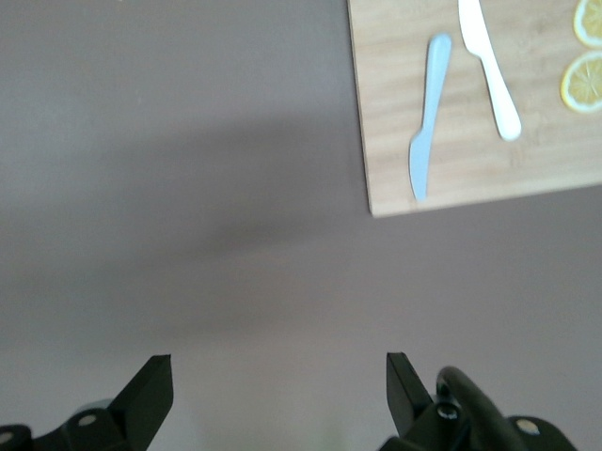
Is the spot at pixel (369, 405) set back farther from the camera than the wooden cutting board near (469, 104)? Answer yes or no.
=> Yes
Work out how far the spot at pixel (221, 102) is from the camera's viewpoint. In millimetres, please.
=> 401 millimetres
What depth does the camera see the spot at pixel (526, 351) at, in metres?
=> 0.512 metres
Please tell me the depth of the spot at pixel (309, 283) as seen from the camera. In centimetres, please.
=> 47.5 centimetres
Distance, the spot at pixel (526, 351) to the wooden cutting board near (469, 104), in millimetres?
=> 359 millimetres
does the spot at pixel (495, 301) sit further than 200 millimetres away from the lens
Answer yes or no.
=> Yes
